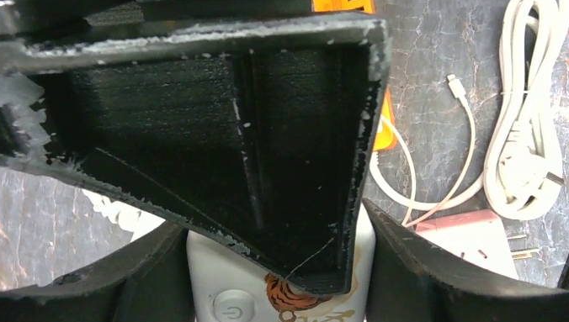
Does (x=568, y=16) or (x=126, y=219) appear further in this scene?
(x=126, y=219)

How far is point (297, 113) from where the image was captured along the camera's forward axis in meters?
0.07

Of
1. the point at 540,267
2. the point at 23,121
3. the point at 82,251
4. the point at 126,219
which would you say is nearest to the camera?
the point at 23,121

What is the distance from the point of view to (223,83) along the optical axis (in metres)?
0.06

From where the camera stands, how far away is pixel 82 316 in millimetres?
57

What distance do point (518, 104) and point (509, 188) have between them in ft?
0.21

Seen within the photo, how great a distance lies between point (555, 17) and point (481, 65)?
6.0 centimetres

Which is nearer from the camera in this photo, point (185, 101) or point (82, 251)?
point (185, 101)

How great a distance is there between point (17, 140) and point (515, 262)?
341mm

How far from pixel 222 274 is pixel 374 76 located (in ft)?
0.26

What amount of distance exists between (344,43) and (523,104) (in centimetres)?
28.2

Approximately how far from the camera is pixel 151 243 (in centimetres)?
9.8

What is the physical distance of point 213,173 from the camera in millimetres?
76

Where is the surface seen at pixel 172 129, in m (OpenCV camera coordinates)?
(-0.021, -0.006, 0.069)

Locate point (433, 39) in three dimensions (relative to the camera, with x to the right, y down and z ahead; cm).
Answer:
(13.1, -10.7, 31.8)

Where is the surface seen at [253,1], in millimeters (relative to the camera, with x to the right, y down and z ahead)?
(-7, -38, 86)

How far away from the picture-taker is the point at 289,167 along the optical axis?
75 millimetres

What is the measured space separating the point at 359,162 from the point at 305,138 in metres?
0.01

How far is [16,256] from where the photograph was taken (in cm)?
52.5

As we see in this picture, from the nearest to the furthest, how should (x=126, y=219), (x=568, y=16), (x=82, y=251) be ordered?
1. (x=568, y=16)
2. (x=126, y=219)
3. (x=82, y=251)

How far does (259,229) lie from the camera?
8.6 centimetres

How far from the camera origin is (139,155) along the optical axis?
7.2cm

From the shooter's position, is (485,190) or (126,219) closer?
(485,190)
